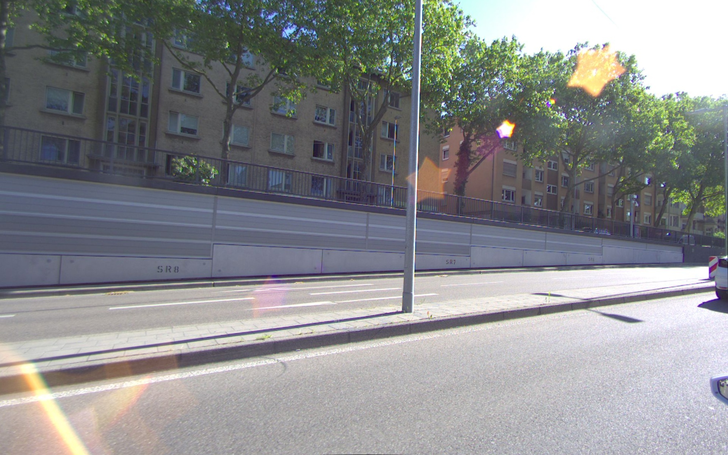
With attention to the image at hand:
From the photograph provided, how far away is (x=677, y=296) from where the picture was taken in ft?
30.0

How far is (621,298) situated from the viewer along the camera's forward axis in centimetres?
849

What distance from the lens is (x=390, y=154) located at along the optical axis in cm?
3323

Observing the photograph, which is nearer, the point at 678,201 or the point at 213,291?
the point at 213,291

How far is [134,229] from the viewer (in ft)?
37.7

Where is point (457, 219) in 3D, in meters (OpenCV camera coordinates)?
(4.45, -0.50, 18.33)

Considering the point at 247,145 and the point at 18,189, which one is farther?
the point at 247,145

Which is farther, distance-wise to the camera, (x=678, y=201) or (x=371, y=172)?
(x=678, y=201)

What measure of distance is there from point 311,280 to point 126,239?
589 cm

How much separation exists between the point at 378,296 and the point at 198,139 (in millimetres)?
21250

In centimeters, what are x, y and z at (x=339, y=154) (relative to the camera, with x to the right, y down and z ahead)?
(-225, -593, 3040)

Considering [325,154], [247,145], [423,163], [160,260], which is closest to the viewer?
[160,260]

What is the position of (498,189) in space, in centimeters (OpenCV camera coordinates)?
(1408, -415, 3979)

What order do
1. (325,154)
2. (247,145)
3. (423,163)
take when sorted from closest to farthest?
(247,145)
(325,154)
(423,163)

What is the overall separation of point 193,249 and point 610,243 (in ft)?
84.9

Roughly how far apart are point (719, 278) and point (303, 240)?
1201 centimetres

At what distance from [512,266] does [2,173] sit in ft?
65.3

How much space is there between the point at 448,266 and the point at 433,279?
4955 millimetres

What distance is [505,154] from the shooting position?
4032 centimetres

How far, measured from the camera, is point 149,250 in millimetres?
11691

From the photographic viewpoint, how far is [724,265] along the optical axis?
8638 millimetres

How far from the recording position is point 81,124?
22.0 m

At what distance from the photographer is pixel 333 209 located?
14.9m
